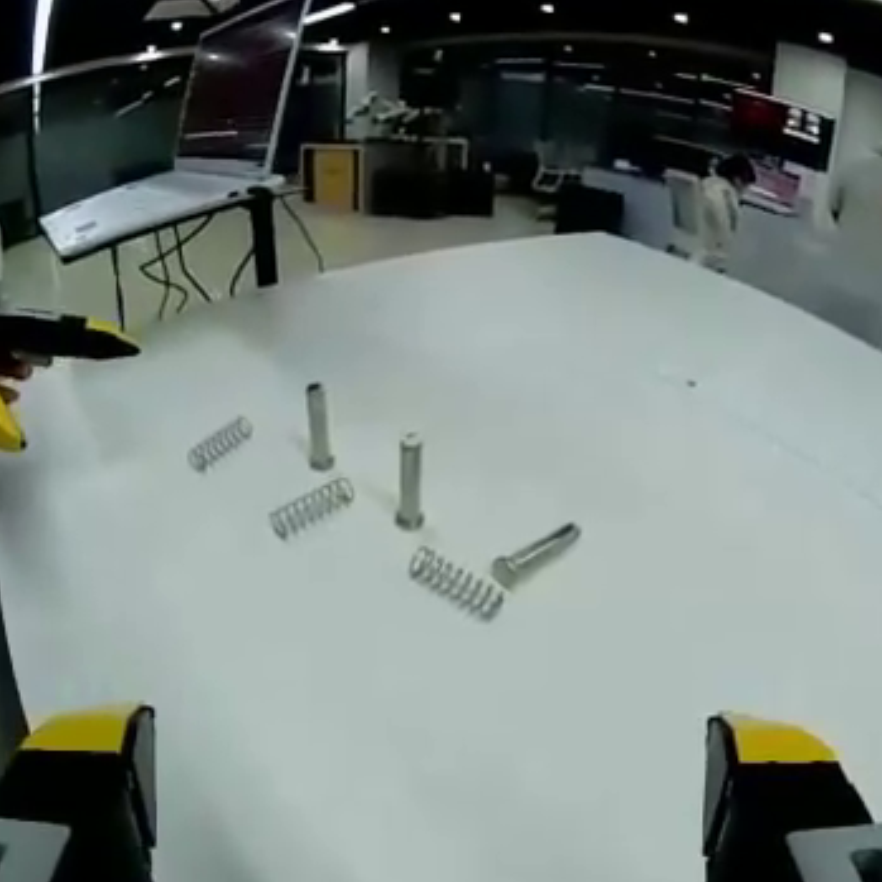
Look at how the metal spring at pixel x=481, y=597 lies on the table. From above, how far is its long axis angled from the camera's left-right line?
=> 35°
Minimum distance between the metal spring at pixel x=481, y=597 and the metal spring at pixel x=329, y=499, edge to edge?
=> 0.060 m
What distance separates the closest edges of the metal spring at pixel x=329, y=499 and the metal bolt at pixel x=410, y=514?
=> 0.038 m
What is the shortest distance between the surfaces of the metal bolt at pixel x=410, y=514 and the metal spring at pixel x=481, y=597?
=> 0.018 m
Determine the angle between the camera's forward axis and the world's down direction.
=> 56°
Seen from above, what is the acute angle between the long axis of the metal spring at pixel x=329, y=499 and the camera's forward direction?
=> 43°
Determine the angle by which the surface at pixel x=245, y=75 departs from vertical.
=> 13°
